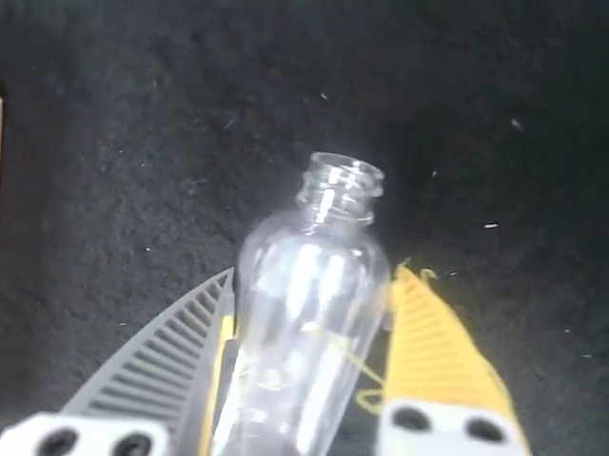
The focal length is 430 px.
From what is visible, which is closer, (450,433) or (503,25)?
(450,433)

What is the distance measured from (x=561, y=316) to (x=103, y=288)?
16.1 centimetres

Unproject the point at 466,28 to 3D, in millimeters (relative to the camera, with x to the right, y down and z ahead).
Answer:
(47, -52, 117)

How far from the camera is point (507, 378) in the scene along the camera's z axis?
0.464 feet

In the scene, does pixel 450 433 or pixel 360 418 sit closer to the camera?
pixel 450 433

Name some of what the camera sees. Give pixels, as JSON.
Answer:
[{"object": "clear bottle", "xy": [309, 314]}]

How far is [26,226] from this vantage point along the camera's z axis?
0.17 m

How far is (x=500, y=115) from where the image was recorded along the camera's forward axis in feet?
0.40

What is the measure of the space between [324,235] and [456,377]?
4.6cm

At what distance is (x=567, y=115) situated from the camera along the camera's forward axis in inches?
4.61

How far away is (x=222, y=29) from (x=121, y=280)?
0.10 meters

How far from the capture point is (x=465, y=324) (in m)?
0.14

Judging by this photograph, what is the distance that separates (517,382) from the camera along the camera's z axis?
0.14m

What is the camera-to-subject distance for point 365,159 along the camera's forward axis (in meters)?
0.13

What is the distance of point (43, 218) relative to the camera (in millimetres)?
169

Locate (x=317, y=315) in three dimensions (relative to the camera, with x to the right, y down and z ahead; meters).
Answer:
(0.007, 0.025, 0.116)

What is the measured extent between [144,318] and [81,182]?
0.06 m
